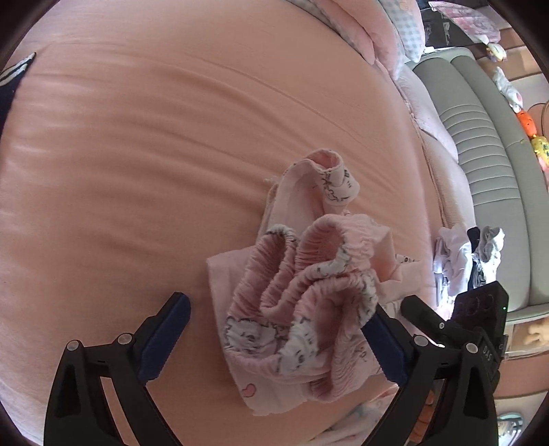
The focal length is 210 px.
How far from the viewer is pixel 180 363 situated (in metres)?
0.10

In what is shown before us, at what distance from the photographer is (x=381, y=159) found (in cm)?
26.9

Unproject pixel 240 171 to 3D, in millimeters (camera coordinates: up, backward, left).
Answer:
(44, -140, 22)

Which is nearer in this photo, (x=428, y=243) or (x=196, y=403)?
(x=196, y=403)

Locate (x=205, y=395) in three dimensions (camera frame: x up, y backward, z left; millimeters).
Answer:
(-99, -98, 41)

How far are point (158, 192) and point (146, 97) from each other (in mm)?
79

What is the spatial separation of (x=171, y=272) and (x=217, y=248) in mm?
31

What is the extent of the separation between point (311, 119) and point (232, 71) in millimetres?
97

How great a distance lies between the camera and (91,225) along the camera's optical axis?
0.273ft

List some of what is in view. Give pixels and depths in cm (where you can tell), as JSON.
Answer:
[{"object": "grey padded bench", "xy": [487, 164]}, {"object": "small pink garment", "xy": [295, 295]}, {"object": "pink bed sheet", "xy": [154, 154], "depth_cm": 10.9}]

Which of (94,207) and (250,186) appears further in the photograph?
(250,186)

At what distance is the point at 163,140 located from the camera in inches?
4.46

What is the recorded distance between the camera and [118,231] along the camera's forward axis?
92 millimetres

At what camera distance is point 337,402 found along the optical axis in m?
0.15

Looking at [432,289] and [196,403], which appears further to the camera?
[432,289]

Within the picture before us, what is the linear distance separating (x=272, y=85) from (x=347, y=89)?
0.581 feet

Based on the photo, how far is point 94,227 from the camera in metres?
0.08

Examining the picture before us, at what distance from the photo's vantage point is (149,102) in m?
0.11
